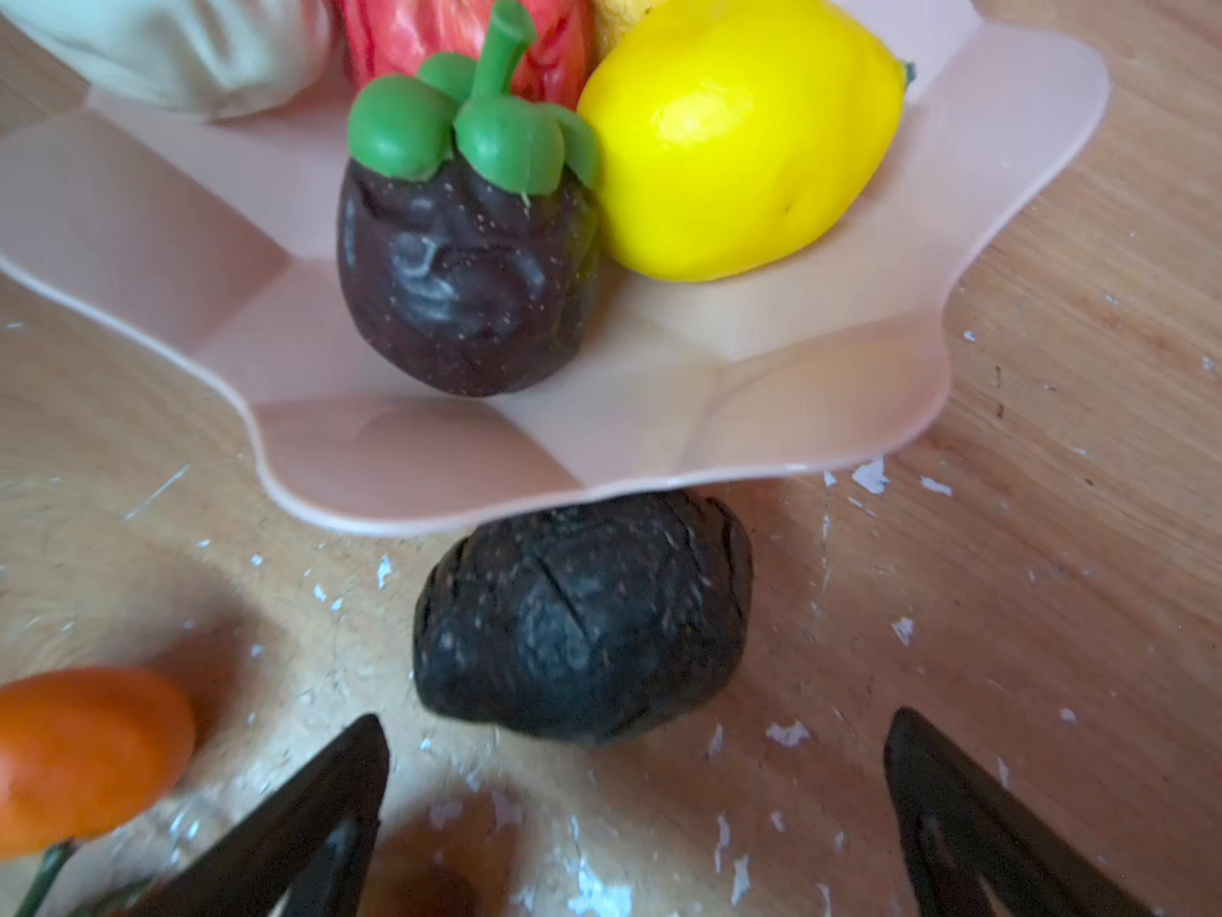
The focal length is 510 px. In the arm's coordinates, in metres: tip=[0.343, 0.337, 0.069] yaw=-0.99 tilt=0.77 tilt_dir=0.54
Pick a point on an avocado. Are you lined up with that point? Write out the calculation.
Avocado: at (580, 617)
Where the gripper would land, going straight down: (641, 733)
Offset right in the image ≈ -0.012 m
Offset up in the image ≈ 0.020 m
Image right, in the arm's axes = (cos(yaw), sin(yaw)) = (cos(-0.99), sin(-0.99)) = (0.549, -0.836)
Image up, in the arm's axes = (-sin(yaw), cos(yaw)) = (0.836, 0.549)
Move = offset right × image right + offset up × image up = -0.012 × (0.549, -0.836) + 0.020 × (0.836, 0.549) = (0.010, 0.021) m
Goal = tip + move = (0.343, 0.337) + (0.010, 0.021) = (0.353, 0.358) m
Distance to move = √(0.010² + 0.021²) = 0.023 m
Lined up (within 0.02 m)? 0.023 ≥ 0.02, so no
